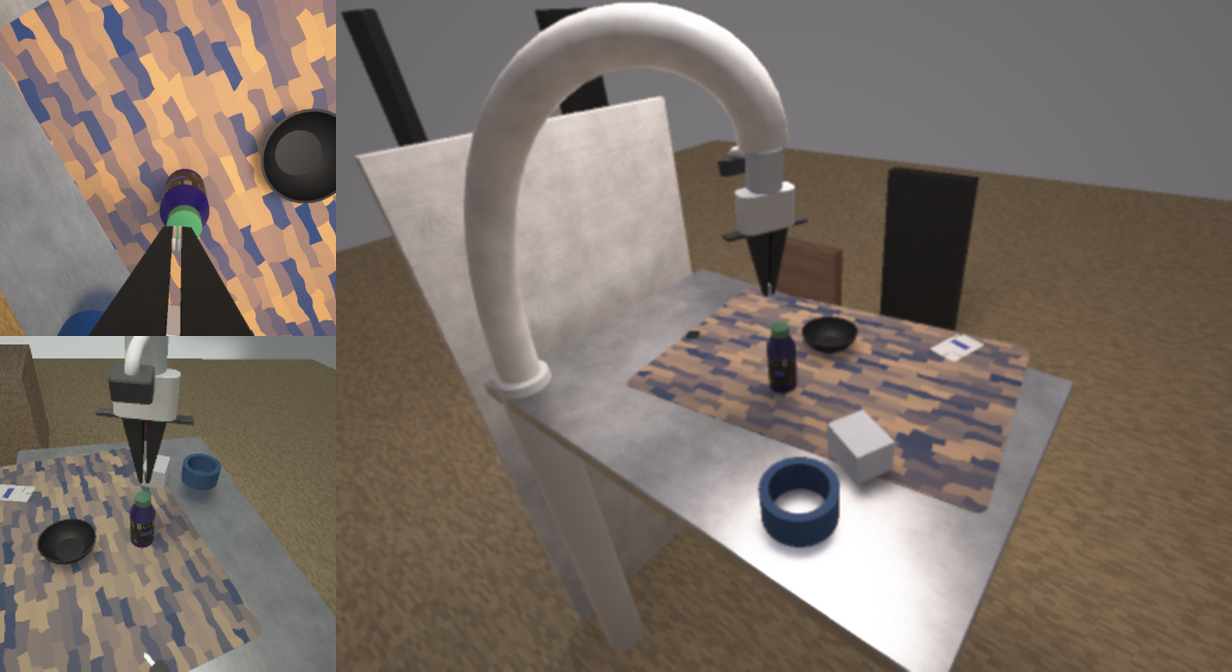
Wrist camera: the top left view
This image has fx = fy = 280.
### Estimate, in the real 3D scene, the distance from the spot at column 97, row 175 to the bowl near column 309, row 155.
258 millimetres

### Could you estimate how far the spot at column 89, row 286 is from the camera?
386 millimetres

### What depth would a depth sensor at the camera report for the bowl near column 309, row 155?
321 millimetres

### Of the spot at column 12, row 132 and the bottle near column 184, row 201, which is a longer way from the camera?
The spot at column 12, row 132

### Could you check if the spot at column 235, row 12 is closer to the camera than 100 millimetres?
No

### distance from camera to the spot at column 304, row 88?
309 millimetres

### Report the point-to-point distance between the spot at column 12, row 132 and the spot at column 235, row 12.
294 millimetres

